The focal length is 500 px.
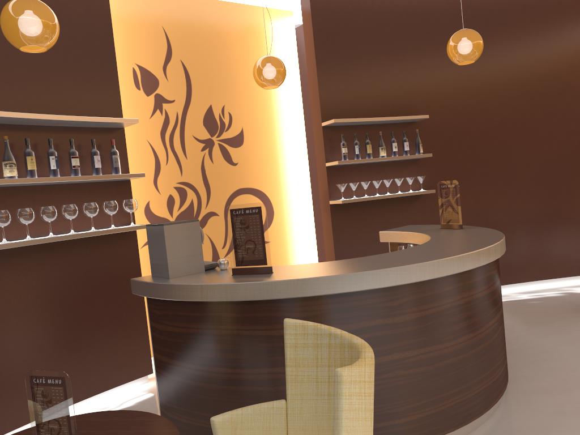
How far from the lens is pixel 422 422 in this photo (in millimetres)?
2805

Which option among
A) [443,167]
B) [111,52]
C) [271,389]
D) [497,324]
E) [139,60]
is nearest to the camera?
[271,389]

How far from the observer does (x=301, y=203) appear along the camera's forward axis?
6316 millimetres

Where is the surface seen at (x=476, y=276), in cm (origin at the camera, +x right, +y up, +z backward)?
(113, -36, -305)

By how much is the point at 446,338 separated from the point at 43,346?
2.85 m

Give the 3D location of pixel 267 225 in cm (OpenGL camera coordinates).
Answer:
(-13, -4, -289)

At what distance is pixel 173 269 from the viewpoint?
122 inches

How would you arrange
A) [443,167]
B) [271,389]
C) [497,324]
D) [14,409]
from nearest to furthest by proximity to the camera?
[271,389] < [497,324] < [14,409] < [443,167]

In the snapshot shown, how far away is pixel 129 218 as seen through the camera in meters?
4.29

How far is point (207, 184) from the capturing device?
5577mm

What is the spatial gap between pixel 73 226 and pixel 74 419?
2461 mm

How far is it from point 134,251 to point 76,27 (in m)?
1.88

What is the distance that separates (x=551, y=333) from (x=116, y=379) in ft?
12.8

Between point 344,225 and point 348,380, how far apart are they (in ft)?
13.9

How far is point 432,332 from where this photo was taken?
2.83 meters

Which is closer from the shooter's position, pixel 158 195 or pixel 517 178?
pixel 158 195

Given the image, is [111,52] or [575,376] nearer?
[575,376]

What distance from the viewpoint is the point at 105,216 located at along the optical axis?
163 inches

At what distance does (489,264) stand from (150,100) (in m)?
3.71

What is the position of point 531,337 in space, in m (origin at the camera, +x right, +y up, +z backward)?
(2.22, -1.10, -4.63)

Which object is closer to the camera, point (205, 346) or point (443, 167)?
point (205, 346)

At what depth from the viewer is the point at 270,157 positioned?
19.9ft

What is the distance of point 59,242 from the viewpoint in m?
3.84
